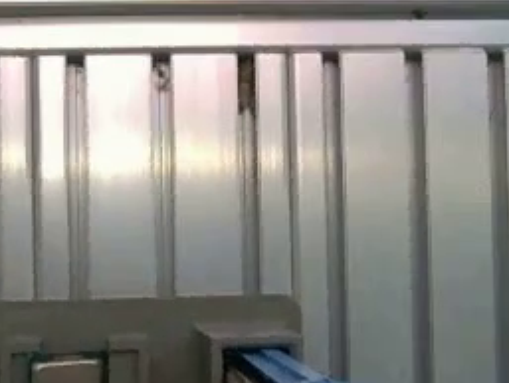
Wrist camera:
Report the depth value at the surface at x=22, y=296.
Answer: 13.7 in.
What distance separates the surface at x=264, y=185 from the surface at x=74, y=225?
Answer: 3.6 in.
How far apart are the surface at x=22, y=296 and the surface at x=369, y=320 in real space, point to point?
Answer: 6.4 in.
